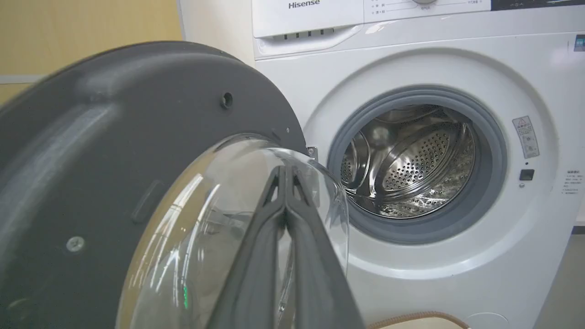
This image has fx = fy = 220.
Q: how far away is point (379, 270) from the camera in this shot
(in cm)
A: 52.6
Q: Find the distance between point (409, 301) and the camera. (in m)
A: 0.527
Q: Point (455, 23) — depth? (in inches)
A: 13.5
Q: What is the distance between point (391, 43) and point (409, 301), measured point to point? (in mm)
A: 573
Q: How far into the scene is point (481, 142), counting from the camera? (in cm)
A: 41.2
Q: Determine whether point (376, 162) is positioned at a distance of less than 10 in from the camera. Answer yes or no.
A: No
